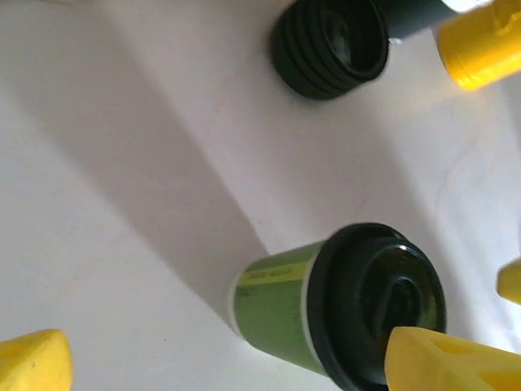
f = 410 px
To centre the round black lid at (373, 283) in a zoomed-in view, which direction should the image itself be dragged, right or left?
Answer:
left
Turning the image 90 degrees clockwise, in which half would the round black lid land, top or bottom?
Answer:
bottom
